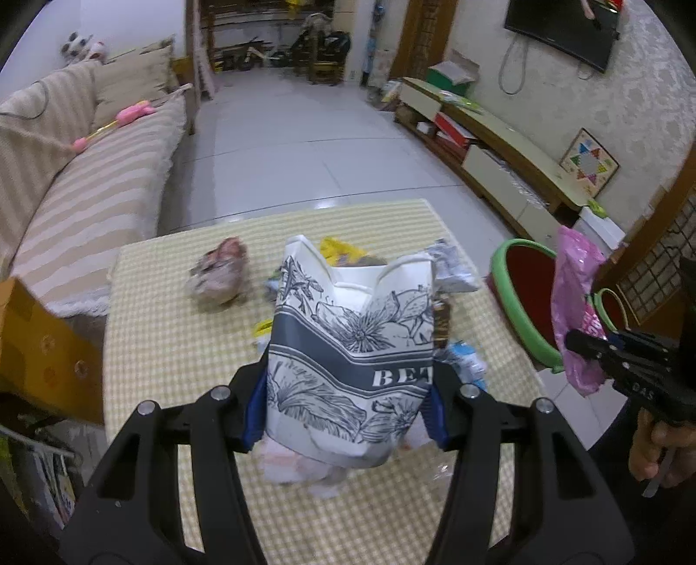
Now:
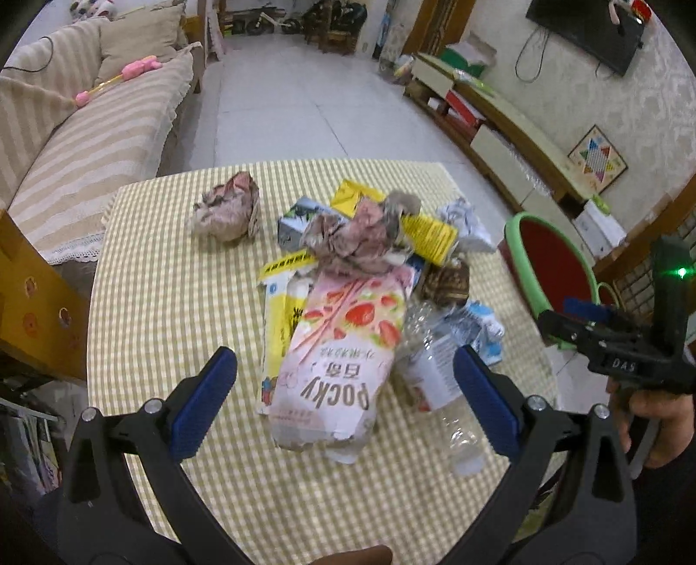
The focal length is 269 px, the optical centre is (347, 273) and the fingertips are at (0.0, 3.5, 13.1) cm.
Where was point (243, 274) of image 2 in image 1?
[239, 333]
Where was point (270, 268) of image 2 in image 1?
[263, 326]
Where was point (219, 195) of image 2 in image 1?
[211, 261]
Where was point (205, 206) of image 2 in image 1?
[199, 272]
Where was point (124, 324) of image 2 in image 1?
[136, 378]
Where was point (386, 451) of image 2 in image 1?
[376, 483]
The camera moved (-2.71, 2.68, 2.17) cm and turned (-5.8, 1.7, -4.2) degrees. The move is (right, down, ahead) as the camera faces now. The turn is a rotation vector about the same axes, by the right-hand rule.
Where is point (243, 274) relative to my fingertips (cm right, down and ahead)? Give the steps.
Same point in image 1: (239, 333)
Lens distortion: too large to triangulate
Estimated depth ≈ 25.2 cm
Right of the camera ≈ -10.3 cm
Down from the camera ≈ 0.1 cm
From the fingertips = (right, down, depth) − fingertips = (-10.3, 0.1, 25.2) − (0.0, 3.5, 13.1) = (-10.3, -3.4, 12.1) cm
Is that point where the fingertips would close? no
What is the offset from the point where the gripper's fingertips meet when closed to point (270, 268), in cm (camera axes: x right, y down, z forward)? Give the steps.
Same point in image 1: (263, 326)
Lens distortion: too large to triangulate
Estimated depth ≈ 24.3 cm
Right of the camera ≈ -7.2 cm
Down from the camera ≈ -0.5 cm
From the fingertips = (right, down, depth) − fingertips = (-7.2, -0.5, 24.3) − (0.0, 3.5, 13.1) = (-7.2, -4.0, 11.2) cm
Is that point where the fingertips would close? no
